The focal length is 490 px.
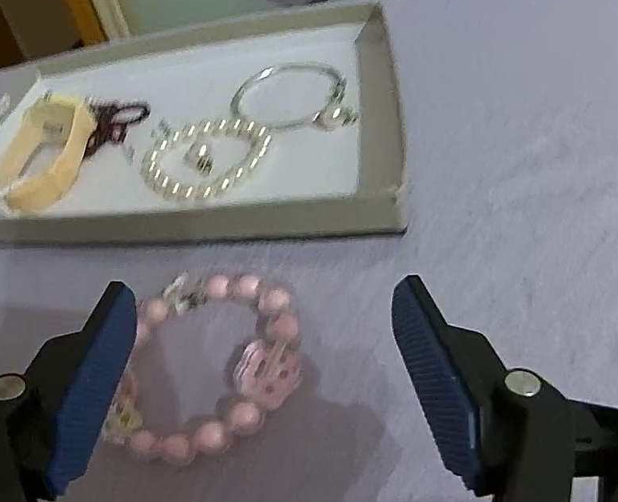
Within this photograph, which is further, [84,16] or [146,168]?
[84,16]

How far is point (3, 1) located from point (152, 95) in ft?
6.30

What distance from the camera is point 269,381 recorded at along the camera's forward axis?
0.17m

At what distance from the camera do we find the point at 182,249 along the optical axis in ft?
0.74

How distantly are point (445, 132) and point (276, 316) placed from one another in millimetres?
135

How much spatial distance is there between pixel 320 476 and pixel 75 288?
146 millimetres

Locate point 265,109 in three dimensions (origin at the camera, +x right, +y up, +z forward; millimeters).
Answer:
(-26, 85, 288)

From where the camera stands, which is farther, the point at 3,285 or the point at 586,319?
the point at 3,285

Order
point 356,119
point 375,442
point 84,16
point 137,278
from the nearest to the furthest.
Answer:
1. point 375,442
2. point 137,278
3. point 356,119
4. point 84,16

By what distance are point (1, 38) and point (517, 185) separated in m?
2.01

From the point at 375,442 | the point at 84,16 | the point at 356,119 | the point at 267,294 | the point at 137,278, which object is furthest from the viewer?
the point at 84,16

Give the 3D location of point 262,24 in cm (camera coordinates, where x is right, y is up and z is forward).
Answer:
(-3.2, 16.1, 32.5)

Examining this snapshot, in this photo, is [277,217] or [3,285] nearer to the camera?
[277,217]

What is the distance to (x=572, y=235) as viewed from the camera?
0.627 feet

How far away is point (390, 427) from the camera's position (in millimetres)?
158

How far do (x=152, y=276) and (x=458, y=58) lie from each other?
22.9 cm

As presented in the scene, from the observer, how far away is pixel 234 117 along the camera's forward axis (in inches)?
11.40

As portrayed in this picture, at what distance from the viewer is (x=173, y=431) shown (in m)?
0.17

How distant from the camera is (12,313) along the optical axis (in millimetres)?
215

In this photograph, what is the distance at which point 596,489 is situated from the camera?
0.13 meters

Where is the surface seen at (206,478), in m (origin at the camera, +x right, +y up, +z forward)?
(-0.033, -0.080, 0.155)

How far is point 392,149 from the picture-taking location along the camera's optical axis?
235mm
